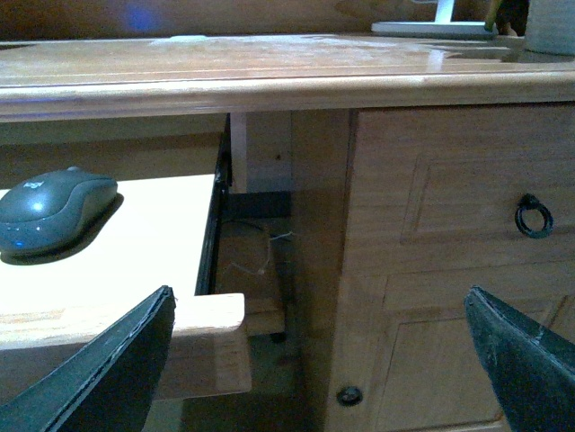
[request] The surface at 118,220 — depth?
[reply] Approx. 26 cm.
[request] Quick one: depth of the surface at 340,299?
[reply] Approx. 45 cm.
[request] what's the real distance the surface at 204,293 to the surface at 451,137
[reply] Approx. 27 cm.
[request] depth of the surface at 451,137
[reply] Approx. 33 cm.
